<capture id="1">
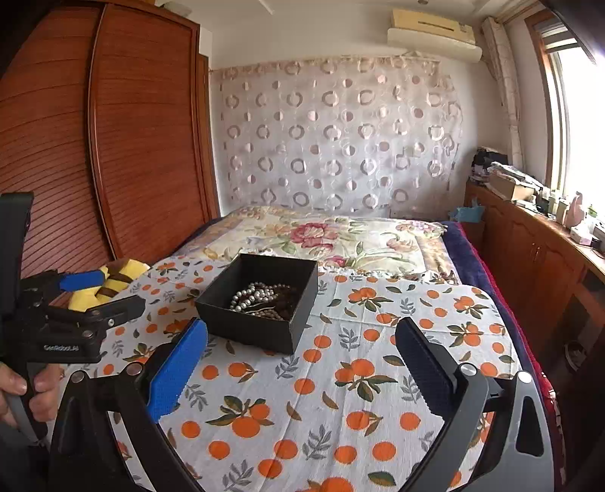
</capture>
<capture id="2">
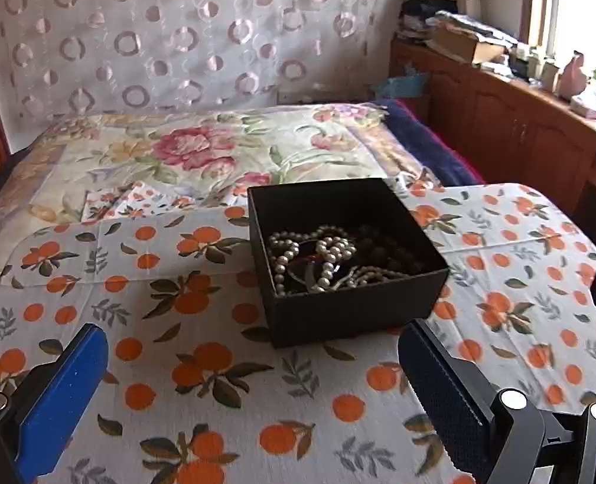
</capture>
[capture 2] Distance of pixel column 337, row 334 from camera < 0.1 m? no
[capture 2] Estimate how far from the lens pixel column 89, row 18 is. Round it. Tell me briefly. I'd say 1.4 m.
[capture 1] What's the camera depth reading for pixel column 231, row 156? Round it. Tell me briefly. It's roughly 2.1 m from the lens.
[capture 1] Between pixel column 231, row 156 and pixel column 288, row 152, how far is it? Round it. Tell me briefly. Straight line: 0.6 m.
